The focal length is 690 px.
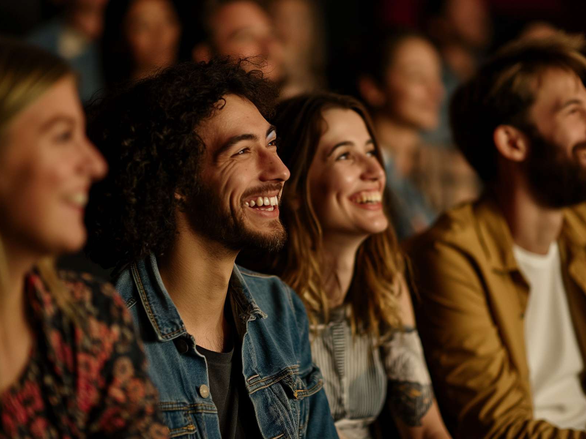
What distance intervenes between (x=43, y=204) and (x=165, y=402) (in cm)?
47

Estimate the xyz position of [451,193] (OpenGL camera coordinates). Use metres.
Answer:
(0.84, 0.14, -3.68)

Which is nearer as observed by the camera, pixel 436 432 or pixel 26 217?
pixel 26 217

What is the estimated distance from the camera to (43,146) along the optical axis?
0.90 metres

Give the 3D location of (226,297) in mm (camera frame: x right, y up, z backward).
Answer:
(-138, -162, -1438)

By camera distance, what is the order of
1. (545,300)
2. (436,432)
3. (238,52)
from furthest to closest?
(238,52), (545,300), (436,432)

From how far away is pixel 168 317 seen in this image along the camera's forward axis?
1252 millimetres

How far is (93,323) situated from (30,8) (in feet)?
10.0

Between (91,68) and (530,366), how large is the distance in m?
2.37

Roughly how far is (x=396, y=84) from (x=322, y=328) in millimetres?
1926

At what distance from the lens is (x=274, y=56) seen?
3081 millimetres

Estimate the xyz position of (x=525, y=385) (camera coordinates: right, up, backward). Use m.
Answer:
(0.62, -0.45, -1.86)

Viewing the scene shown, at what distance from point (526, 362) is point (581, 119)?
0.73m

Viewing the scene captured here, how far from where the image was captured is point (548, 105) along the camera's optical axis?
2.05m

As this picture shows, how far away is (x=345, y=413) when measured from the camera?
1681 mm

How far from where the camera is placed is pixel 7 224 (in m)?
0.90

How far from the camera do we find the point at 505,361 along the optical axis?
6.05 feet

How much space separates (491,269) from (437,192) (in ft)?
5.64

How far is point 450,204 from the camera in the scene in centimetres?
364

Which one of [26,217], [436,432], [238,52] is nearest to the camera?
[26,217]

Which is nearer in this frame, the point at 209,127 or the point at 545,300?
the point at 209,127

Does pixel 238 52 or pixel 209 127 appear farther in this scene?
pixel 238 52

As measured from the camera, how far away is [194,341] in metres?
1.26
